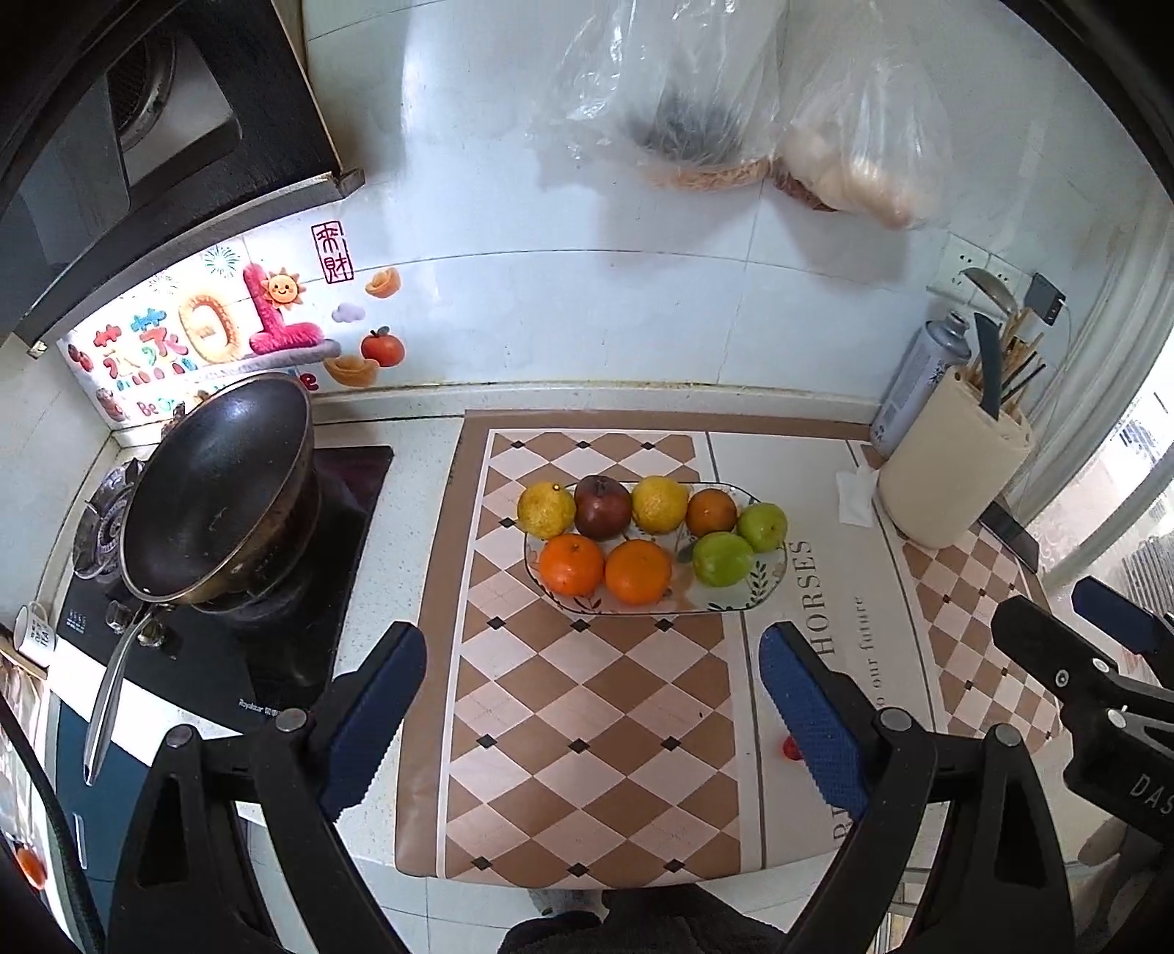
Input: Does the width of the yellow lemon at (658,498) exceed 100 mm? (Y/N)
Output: N
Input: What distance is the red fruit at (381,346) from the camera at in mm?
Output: 518 mm
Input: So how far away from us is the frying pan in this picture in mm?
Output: 429 mm
